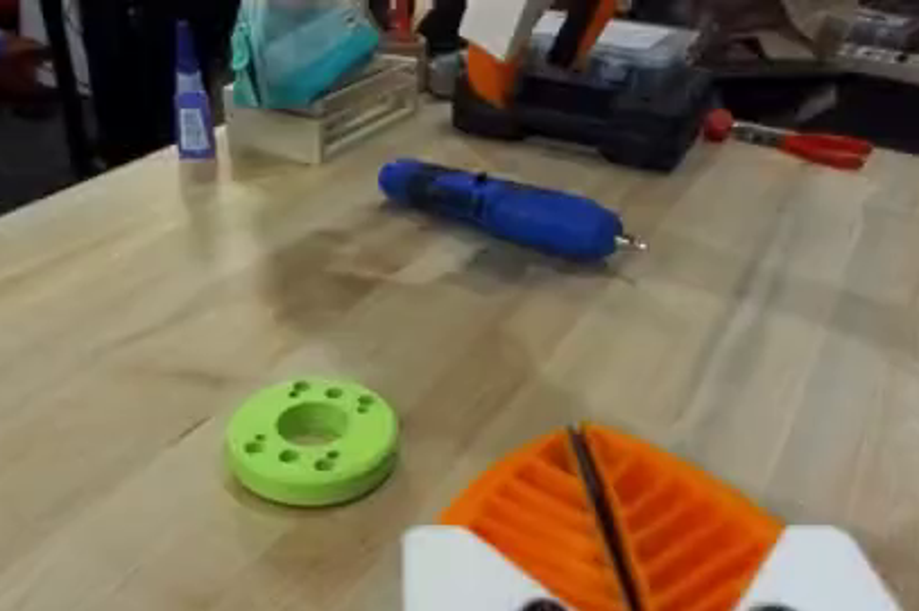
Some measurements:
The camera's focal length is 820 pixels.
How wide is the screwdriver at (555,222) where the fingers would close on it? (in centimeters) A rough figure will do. 4 centimeters
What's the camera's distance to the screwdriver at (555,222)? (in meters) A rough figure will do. 0.61 meters
